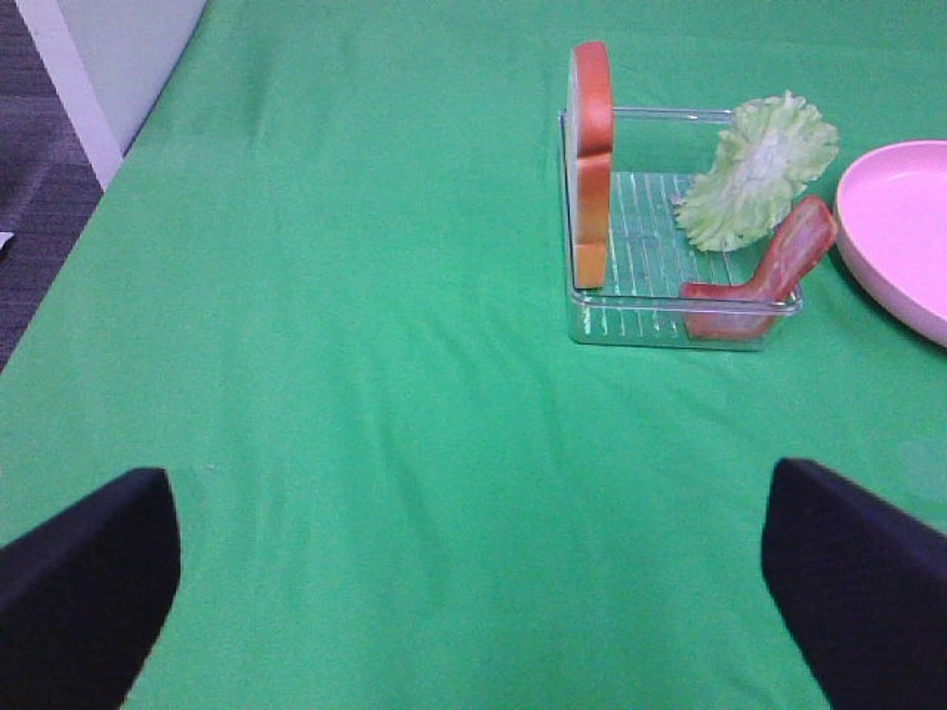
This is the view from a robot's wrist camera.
1. Along the direction of approach, how far does the bread slice at pixel (589, 119) lie ahead of the tips? Reply in plain English.
The fingertips would draw level with the bread slice at pixel (589, 119) after a forward move of 31.6cm.
2. The bread slice at pixel (589, 119) sideways from the fingers: how far? Reply in plain English.
For the fingers to line up with the bread slice at pixel (589, 119), the hand should shift 7.0cm right.
3. Along the tool's up/down axis, how far is the bread slice at pixel (589, 119) from the gripper's pointing line? Reply in plain English.
The up/down offset of the bread slice at pixel (589, 119) from the tool axis, in the gripper's own frame, is 3.4cm up.
